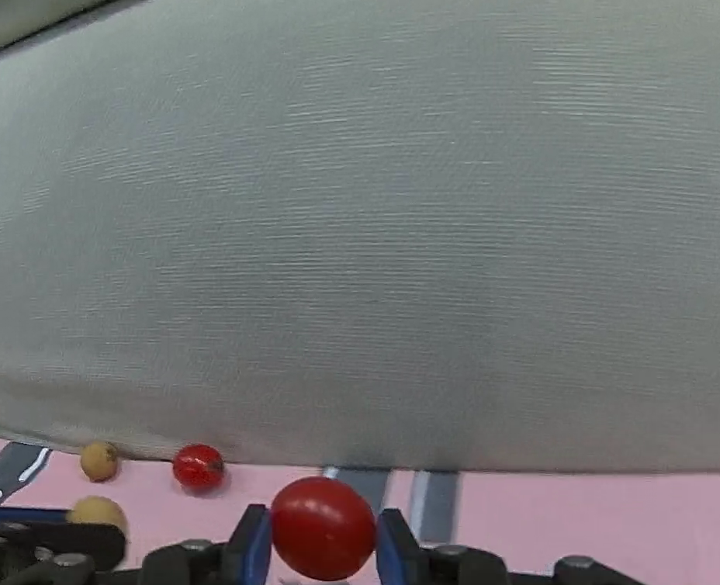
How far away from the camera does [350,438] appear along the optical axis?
31.1 centimetres

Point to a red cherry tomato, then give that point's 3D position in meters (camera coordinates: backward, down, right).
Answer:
[323,538], at (-0.125, 0.056, -0.008)

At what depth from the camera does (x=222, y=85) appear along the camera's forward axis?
26.7 centimetres

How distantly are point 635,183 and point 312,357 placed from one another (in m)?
0.179

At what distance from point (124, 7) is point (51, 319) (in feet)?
0.640

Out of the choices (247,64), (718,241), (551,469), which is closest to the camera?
(718,241)

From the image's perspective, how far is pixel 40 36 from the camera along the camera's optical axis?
0.306 m

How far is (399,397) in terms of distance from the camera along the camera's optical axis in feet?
0.968

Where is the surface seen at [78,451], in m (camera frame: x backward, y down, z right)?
(-0.375, 0.110, -0.205)

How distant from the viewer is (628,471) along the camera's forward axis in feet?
0.926

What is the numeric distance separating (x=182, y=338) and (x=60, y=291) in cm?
8.9

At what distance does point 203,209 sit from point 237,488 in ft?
0.539

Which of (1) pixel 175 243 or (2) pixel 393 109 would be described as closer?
(2) pixel 393 109

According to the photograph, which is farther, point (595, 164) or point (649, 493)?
point (649, 493)

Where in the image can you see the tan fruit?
(97,508)

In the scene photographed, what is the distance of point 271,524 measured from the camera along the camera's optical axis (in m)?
0.127

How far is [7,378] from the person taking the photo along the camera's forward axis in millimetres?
360

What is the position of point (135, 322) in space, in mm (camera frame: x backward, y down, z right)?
(-314, 14, -127)

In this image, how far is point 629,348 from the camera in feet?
0.845
